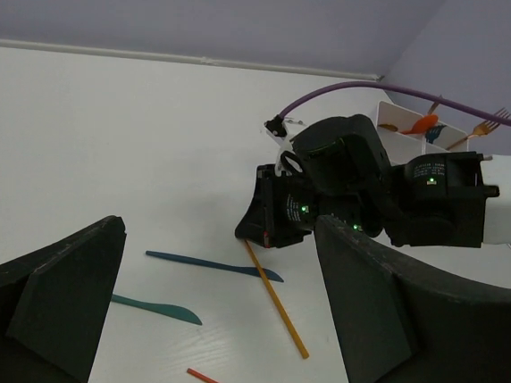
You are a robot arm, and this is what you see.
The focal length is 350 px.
**Estimate how much forward motion is left before the fingertips draw even with the orange stick at (290, 328). Roughly is fine. Use a full sentence.**
To be level with the orange stick at (290, 328), the gripper must still advance 2in.

**Please say if the orange stick at (290, 328) is on the left or right of the tool. Use a full sentence.**
Aligning the TCP with the orange stick at (290, 328) requires a shift to the right.

